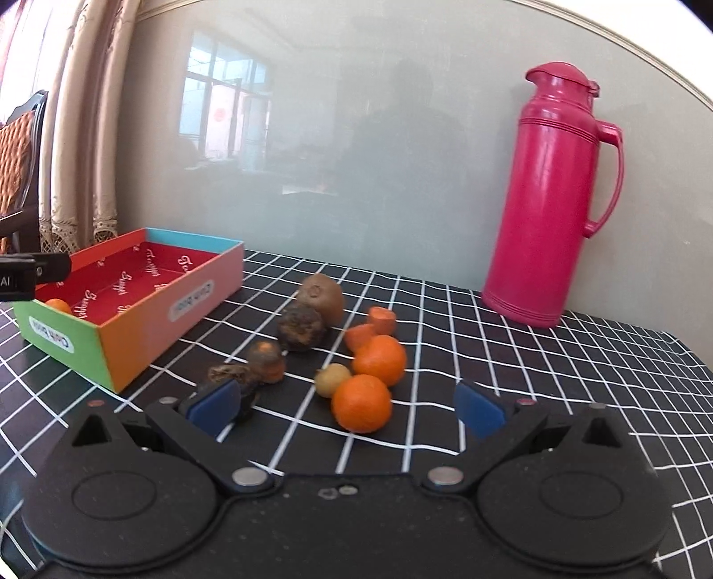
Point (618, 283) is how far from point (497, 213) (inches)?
11.6 in
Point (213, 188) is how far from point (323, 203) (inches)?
9.2 in
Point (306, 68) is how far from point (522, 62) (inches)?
15.0 in
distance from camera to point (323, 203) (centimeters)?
56.4 cm
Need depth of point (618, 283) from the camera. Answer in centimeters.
48.6 cm
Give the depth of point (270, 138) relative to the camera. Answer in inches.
21.2 in
